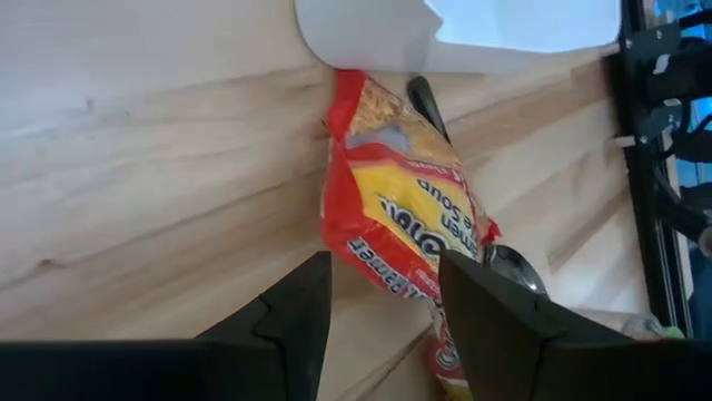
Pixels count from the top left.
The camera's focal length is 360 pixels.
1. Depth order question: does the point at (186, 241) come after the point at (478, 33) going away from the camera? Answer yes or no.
no
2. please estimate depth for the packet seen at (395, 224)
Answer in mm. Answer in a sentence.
The z-distance from the camera to the packet seen at (395, 224) is 143 mm.
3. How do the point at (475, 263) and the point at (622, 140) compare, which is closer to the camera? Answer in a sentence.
Of the point at (475, 263) and the point at (622, 140), the camera is closer to the point at (475, 263).
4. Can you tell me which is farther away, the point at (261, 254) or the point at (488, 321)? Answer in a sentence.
Of the point at (261, 254) and the point at (488, 321), the camera is farther from the point at (261, 254).
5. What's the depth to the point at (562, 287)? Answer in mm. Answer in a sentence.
The camera is separated from the point at (562, 287) by 343 mm.
